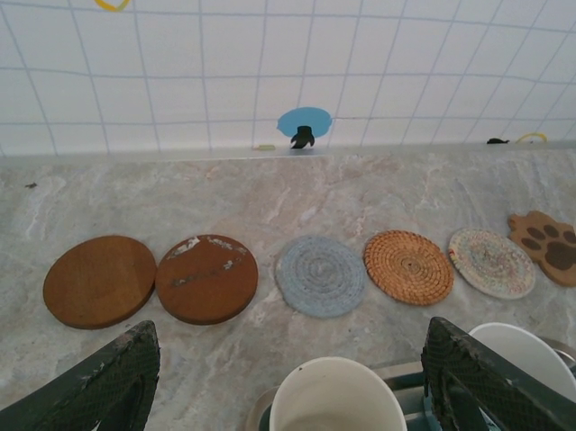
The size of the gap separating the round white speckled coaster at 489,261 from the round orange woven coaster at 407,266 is 0.9 cm.
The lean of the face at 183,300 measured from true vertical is 89°.
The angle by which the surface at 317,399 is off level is 84°.
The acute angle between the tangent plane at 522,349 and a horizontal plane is 76°.
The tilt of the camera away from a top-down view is 44°.
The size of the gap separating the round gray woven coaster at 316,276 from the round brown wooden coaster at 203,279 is 2.1 cm.
